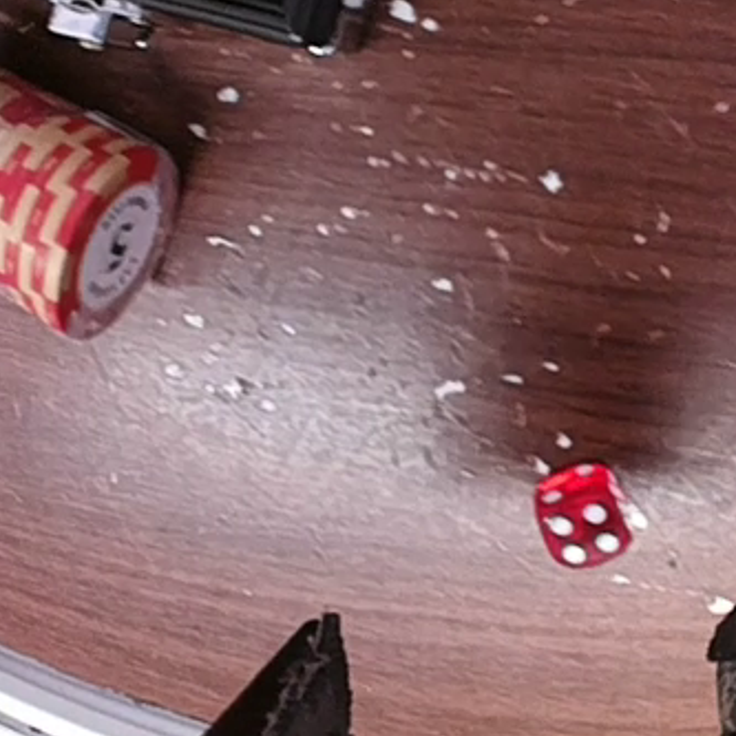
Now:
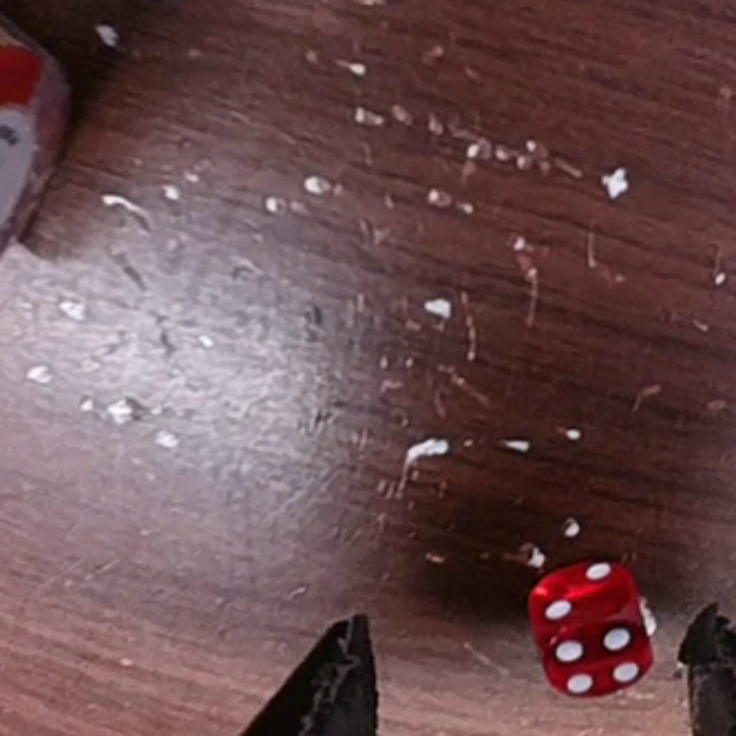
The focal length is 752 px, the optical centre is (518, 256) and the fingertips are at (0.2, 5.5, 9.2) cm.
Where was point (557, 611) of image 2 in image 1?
[551, 498]
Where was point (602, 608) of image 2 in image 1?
[582, 492]
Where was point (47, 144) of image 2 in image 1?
[166, 207]
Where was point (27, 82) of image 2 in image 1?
[151, 167]
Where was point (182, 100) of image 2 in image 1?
[253, 167]
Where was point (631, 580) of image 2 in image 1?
[609, 475]
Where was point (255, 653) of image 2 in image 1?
[345, 568]
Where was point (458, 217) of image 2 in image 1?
[447, 221]
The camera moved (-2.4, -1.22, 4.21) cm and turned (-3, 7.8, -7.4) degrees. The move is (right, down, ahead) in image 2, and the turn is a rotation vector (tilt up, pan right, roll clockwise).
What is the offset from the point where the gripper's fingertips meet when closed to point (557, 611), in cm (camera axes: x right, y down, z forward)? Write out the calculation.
Match in image 1: (551, 498)
Lens distortion: too large to triangulate
Depth ≈ 9.9 cm
Right of the camera ≈ 0.6 cm
Down from the camera ≈ 5.1 cm
Offset = (right, down, depth) - fingertips = (0.6, 5.1, 9.9) - (0.2, 5.5, 9.2) = (0.4, -0.4, 0.7) cm
Would the fingertips close on that exact spot? maybe
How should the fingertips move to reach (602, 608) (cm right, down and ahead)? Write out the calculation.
Match in image 1: (582, 492)
Lens distortion: too large to triangulate
Depth ≈ 9.8 cm
Right of the camera ≈ 1.2 cm
Down from the camera ≈ 5.0 cm
Offset = (right, down, depth) - fingertips = (1.2, 5.0, 9.8) - (0.2, 5.5, 9.2) = (1.0, -0.5, 0.6) cm
Would the fingertips close on that exact spot? maybe
